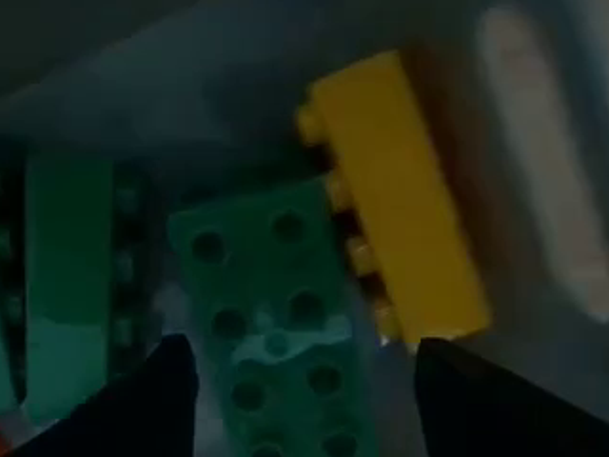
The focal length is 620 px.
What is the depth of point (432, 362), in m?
0.098
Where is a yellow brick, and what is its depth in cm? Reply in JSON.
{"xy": [360, 115], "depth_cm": 12.8}
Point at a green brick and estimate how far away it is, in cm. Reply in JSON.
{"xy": [263, 275], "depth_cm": 12.4}
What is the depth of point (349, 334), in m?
0.127
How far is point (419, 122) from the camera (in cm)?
12.8
